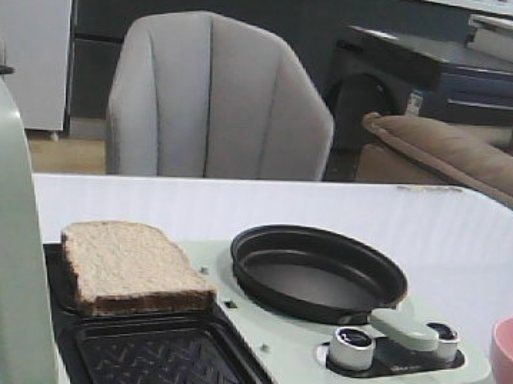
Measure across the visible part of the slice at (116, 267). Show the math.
Real size ≈ 9.9 cm
Opposite edges: (69, 269), (189, 264)
Size in the image = √((189 - 69)² + (269 - 264)²) = 120 px
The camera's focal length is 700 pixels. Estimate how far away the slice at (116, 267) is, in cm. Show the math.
Depth = focal length · real size / size in the image = 700 · 9.9 / 120 = 57.8 cm
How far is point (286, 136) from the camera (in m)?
1.484
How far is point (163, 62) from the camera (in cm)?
140.7
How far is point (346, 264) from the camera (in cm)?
69.7
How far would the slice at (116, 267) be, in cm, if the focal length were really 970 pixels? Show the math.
Depth = focal length · real size / size in the image = 970 · 9.9 / 120 = 80.0 cm
